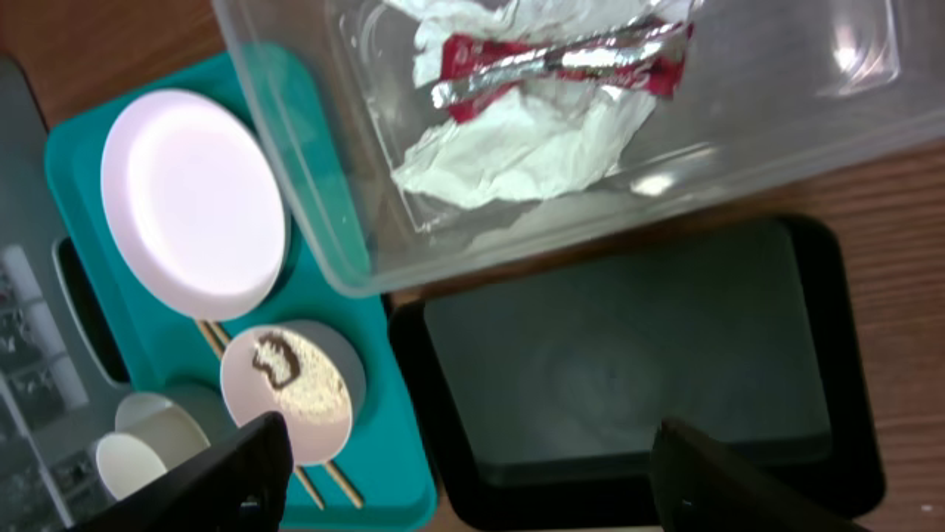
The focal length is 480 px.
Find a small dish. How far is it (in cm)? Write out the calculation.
Position in the image: (192, 200)
Opposite edges: (139, 97), (246, 311)
Apparent size = √((246 − 139)² + (311 − 97)²) = 239 px
Real size ≈ 19.0 cm
Depth = focal length × real size ÷ apparent size = 480 × 19.0 ÷ 239 = 38.2 cm
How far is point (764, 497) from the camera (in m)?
0.062
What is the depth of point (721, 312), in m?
0.300
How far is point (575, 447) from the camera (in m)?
0.358
